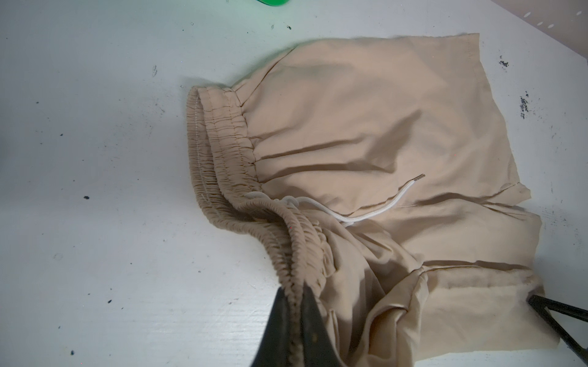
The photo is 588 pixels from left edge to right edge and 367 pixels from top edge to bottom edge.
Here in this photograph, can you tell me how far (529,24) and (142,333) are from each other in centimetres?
90.7

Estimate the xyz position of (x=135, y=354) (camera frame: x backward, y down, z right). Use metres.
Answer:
(-0.184, 0.146, -0.140)

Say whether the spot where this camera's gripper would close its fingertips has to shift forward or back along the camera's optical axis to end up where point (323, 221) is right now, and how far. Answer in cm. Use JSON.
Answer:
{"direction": "forward", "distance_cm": 14.3}

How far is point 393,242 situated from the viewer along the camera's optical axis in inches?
10.40

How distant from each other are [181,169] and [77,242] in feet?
0.338

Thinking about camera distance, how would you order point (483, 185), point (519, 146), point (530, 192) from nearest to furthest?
1. point (483, 185)
2. point (530, 192)
3. point (519, 146)

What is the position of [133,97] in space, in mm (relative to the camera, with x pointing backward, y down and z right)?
(-215, -79, -166)

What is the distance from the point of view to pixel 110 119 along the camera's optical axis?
0.206 metres

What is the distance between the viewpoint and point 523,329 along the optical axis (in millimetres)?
310

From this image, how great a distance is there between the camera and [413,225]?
28.6cm

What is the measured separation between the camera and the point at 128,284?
190 millimetres

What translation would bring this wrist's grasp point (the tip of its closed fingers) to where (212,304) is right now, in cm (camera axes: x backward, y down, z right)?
(-11.3, 6.7, -7.9)

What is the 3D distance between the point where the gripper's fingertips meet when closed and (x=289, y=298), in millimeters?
14

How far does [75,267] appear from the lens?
18.1 centimetres

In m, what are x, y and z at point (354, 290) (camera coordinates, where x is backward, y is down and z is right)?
(-0.232, 0.117, 0.069)

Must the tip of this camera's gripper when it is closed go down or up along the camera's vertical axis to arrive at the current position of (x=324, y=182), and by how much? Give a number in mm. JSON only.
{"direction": "up", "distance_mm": 47}

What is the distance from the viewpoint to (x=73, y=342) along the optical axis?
17.3 centimetres

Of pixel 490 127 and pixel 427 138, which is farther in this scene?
pixel 490 127

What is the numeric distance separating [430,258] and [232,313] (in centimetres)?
26.3

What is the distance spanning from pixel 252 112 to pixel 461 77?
0.374m

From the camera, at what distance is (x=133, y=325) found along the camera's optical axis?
18.6 centimetres

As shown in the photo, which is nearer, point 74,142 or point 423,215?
point 74,142

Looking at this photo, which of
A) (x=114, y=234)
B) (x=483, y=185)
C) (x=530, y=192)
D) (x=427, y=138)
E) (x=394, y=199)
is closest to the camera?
(x=114, y=234)

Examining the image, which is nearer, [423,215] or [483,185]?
[423,215]

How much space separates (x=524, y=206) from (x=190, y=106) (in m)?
0.559

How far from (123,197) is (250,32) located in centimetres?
23.1

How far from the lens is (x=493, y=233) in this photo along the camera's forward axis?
0.327m
